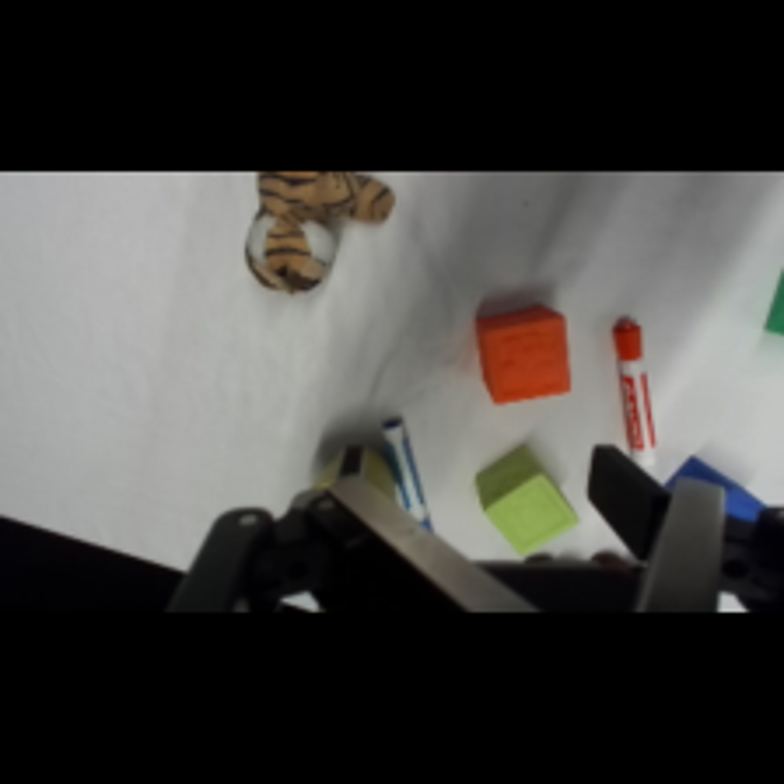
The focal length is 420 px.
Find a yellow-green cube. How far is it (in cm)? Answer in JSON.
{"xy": [519, 495], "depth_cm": 33.3}
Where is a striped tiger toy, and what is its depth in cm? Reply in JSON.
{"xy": [292, 250], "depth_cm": 28.3}
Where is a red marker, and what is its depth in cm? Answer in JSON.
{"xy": [635, 390], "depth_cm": 34.0}
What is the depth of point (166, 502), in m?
0.418
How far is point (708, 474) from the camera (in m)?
0.354
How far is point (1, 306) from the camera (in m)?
0.361
